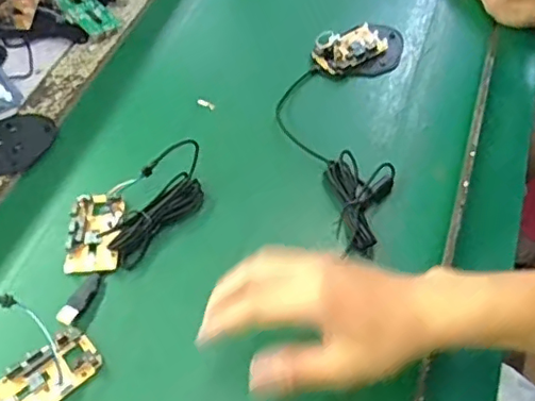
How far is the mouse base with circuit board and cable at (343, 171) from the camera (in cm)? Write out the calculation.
Edges: (363, 23), (347, 255)
Physical size ≈ 23.6 cm
Size in the image = √((363 - 347)² + (255 - 23)²) = 233 px
Focal length ≈ 600 px
Distance from the camera = focal length × physical size / size in the image = 600 × 23.6 / 233 = 60.8 cm
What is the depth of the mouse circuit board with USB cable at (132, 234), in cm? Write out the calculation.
Edges: (194, 140), (59, 322)
Physical size ≈ 20.1 cm
Size in the image = √((194 - 59)² + (322 - 140)²) = 227 px
Distance from the camera = focal length × physical size / size in the image = 600 × 20.1 / 227 = 53.1 cm
